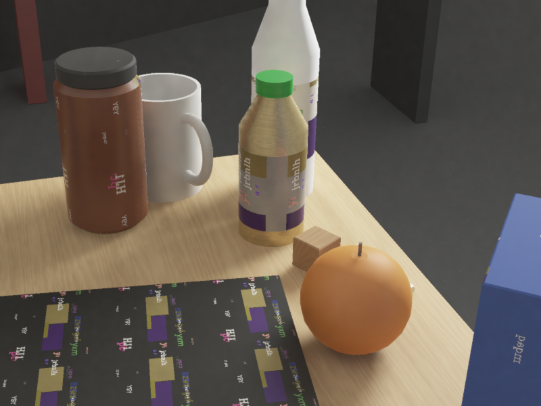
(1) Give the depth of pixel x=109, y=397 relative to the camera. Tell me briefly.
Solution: Close to 513 mm.
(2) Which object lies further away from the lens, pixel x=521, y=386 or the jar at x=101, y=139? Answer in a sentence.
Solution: The jar at x=101, y=139 is more distant.
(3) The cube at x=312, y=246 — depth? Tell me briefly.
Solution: 654 mm, roughly.
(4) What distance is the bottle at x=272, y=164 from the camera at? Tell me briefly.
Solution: Roughly 665 mm.
